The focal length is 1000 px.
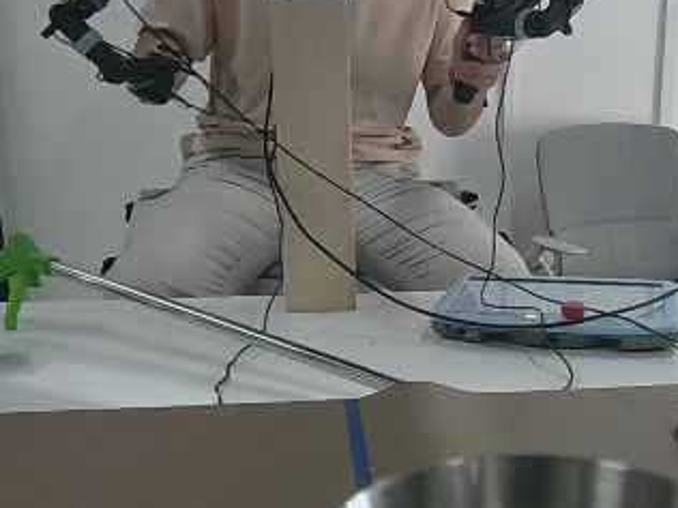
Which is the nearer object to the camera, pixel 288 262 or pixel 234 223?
pixel 288 262

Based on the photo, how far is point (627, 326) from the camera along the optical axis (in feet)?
3.693

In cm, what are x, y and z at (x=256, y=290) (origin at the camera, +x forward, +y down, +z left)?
(157.3, 5.8, 12.7)

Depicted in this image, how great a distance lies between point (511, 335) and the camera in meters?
1.163

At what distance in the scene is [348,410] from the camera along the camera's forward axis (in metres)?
0.696

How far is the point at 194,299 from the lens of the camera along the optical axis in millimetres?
1405

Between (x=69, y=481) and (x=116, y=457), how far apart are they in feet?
0.128

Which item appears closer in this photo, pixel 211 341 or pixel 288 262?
pixel 211 341

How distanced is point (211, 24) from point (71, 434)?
3.947 ft

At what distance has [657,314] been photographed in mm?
1166

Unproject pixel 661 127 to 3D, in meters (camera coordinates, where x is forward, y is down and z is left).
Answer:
(2.556, -0.331, -0.838)

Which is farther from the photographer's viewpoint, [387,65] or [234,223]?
[387,65]

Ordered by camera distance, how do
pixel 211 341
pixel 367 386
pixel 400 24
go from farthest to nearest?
pixel 400 24, pixel 211 341, pixel 367 386

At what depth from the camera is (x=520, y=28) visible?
132.0cm

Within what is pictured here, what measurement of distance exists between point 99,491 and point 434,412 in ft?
0.741

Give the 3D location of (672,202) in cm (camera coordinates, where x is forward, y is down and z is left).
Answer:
(258.2, -13.9, -88.0)

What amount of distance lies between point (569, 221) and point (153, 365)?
63.09 inches

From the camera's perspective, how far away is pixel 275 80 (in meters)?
1.270

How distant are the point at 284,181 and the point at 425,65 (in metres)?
0.607

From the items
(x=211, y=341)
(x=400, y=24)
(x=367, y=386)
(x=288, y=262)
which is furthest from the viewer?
(x=400, y=24)

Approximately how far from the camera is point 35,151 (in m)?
2.529

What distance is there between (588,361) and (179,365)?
458mm

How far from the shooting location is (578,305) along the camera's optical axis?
1149 millimetres
